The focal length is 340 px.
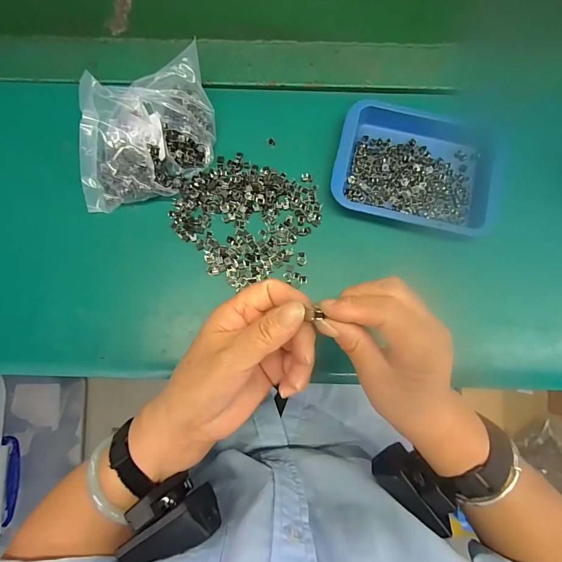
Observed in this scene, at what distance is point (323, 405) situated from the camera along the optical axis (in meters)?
0.46

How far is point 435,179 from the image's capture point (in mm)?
339

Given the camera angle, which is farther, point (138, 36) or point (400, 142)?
point (138, 36)

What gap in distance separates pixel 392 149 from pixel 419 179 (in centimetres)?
4.2

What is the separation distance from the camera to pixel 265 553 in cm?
20.0

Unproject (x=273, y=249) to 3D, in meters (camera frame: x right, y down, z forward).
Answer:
(-0.007, -0.030, 0.329)

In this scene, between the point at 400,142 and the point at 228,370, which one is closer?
the point at 228,370

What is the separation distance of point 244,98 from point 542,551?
456 mm

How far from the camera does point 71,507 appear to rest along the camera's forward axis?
0.820ft

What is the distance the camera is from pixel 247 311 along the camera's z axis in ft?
0.76

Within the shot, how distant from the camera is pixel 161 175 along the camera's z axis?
33.2 cm

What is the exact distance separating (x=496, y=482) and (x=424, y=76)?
1.246 ft

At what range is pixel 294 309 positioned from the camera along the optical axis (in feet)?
0.70

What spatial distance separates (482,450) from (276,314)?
0.18 m

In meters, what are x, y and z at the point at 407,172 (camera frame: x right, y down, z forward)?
(0.126, -0.109, 0.339)

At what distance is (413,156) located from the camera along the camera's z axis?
1.129 ft

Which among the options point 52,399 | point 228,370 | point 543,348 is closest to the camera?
point 228,370

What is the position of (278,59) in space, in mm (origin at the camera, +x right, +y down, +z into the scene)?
(-2, -240, 367)

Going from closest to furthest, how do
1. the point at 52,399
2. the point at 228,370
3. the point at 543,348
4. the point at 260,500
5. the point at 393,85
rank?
the point at 228,370, the point at 260,500, the point at 543,348, the point at 393,85, the point at 52,399

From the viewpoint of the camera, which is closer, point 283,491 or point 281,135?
point 283,491

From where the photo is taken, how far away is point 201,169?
34.2cm

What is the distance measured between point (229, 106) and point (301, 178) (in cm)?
10.7

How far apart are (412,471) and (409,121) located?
328 mm
